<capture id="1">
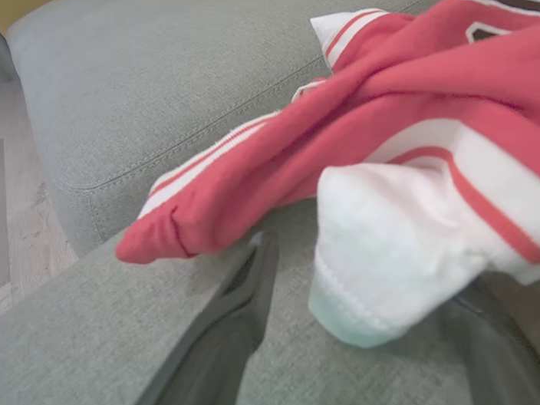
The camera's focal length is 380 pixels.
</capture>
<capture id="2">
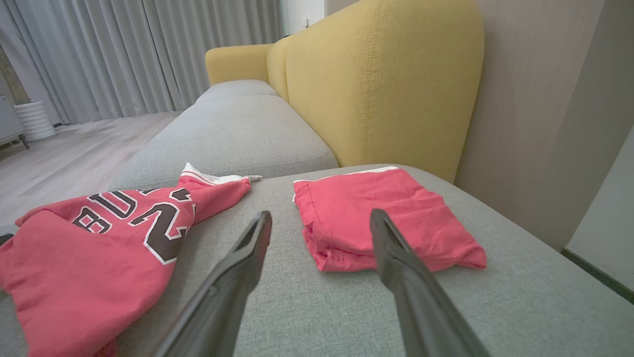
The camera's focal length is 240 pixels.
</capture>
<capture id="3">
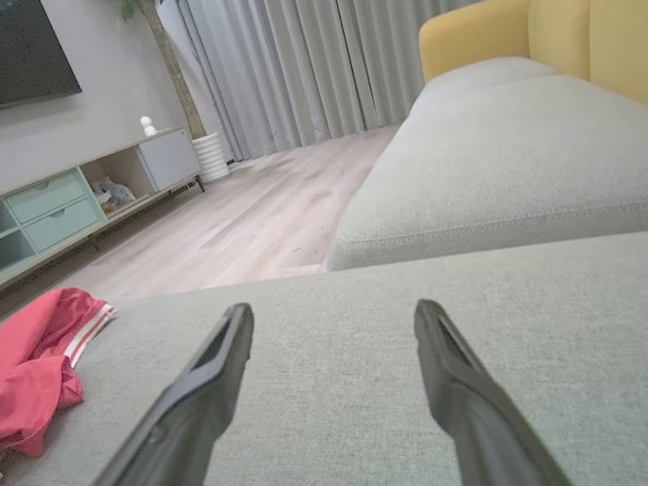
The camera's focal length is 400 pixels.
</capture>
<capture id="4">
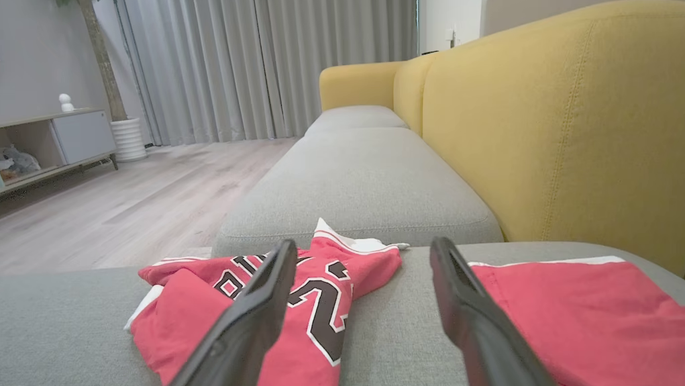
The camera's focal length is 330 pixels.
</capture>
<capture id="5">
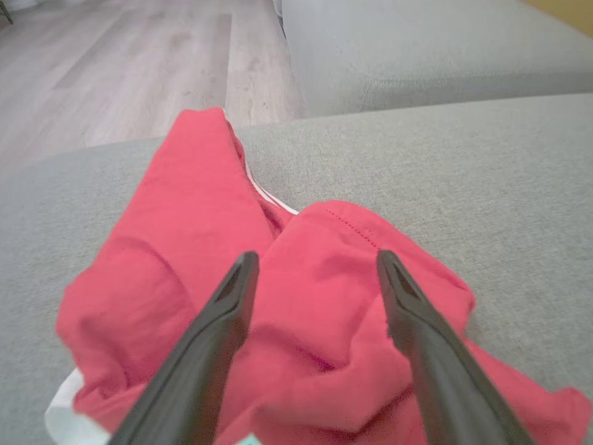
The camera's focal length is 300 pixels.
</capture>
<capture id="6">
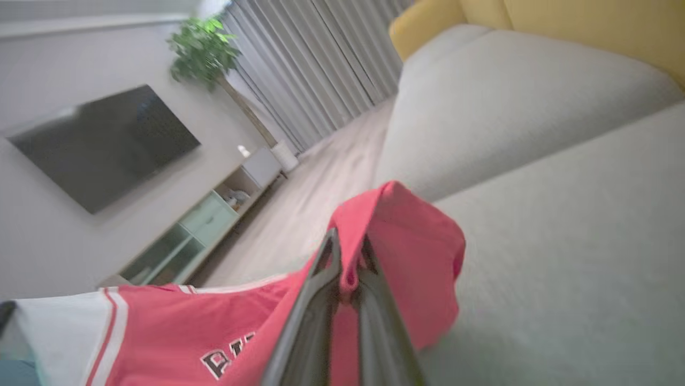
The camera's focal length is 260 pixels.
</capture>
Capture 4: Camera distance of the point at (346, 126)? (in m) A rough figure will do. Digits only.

1.69

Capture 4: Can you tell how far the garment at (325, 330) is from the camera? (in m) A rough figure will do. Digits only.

0.22

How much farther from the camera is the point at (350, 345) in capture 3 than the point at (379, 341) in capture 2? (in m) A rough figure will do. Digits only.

0.09

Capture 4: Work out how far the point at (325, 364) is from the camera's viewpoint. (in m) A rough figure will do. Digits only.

0.20

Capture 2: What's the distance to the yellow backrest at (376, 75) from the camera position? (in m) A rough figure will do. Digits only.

0.49

